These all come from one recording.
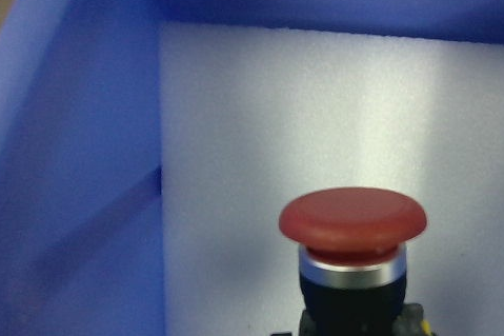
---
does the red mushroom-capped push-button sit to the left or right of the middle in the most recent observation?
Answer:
Right
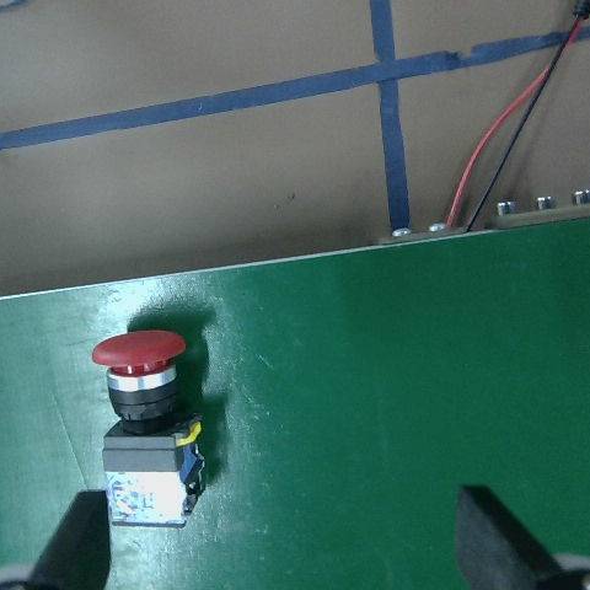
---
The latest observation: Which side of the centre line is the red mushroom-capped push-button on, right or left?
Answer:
Left
